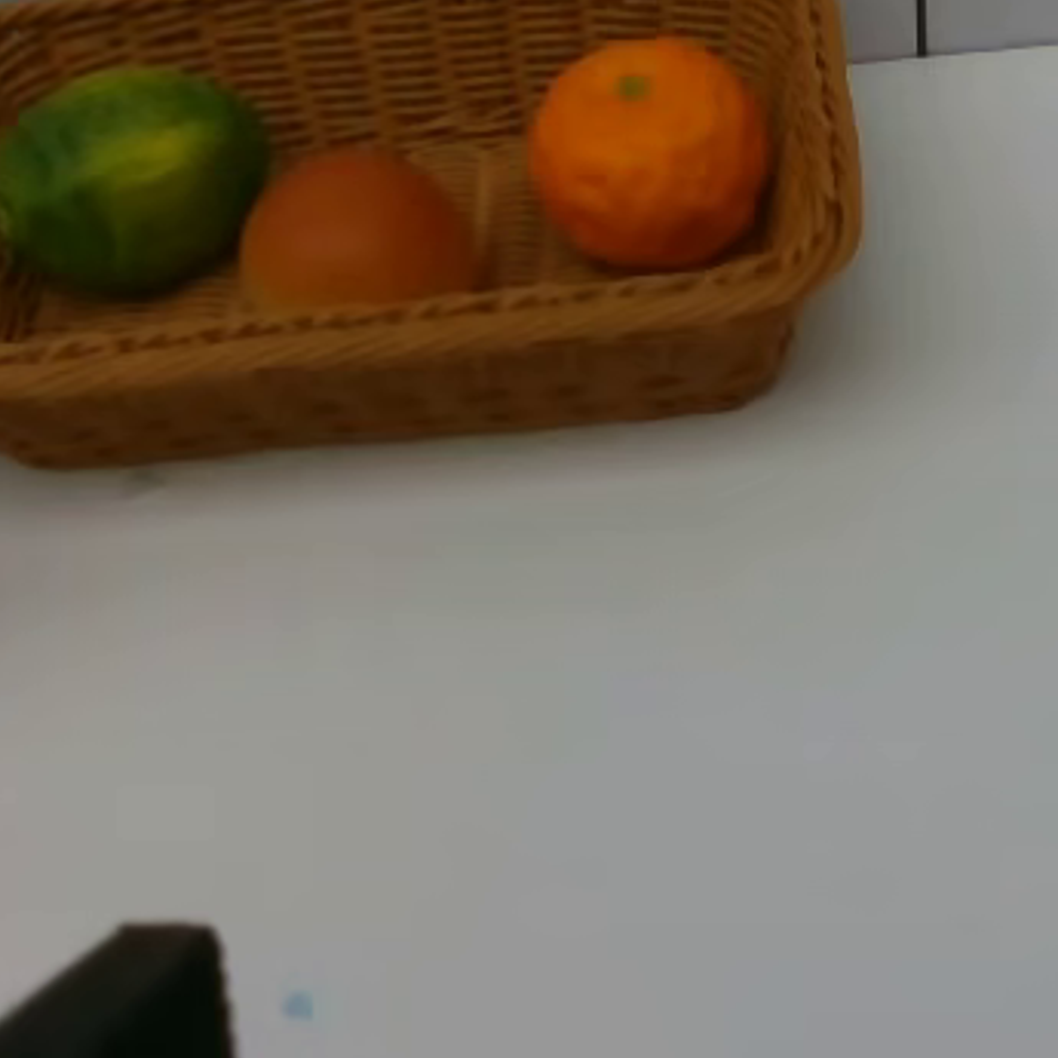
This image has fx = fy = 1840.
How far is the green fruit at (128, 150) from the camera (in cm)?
57.0
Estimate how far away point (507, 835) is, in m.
0.47
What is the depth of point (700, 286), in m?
0.51
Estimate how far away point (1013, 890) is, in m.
0.44
